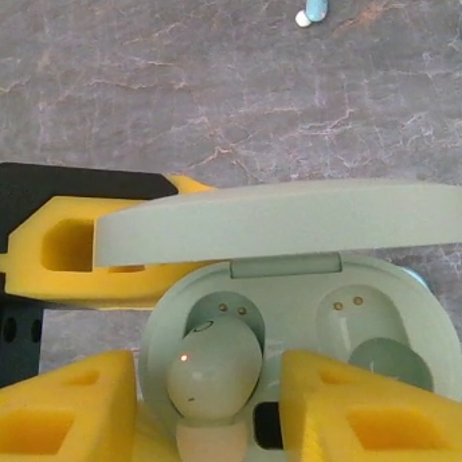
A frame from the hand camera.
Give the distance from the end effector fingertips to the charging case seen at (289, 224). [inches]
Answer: 1.6
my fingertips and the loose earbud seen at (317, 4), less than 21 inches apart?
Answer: Yes
